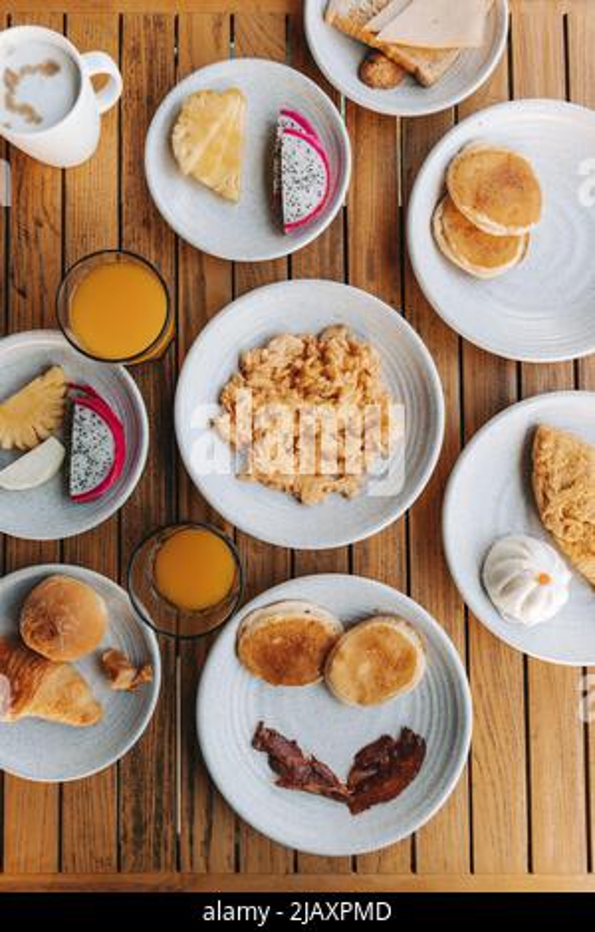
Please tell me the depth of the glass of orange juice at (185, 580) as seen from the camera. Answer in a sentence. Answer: The camera is 131 cm from the glass of orange juice at (185, 580).
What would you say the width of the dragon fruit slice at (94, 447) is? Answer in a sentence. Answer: It's about 5 cm across.
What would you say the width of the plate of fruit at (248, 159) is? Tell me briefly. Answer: Around 20 cm, I'd say.
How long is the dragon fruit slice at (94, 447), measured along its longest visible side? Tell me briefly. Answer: 11 cm or so.
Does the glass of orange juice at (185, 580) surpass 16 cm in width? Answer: no
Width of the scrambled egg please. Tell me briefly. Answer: Just about 17 cm.
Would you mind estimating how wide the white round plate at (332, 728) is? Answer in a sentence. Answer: My estimate is 27 cm.
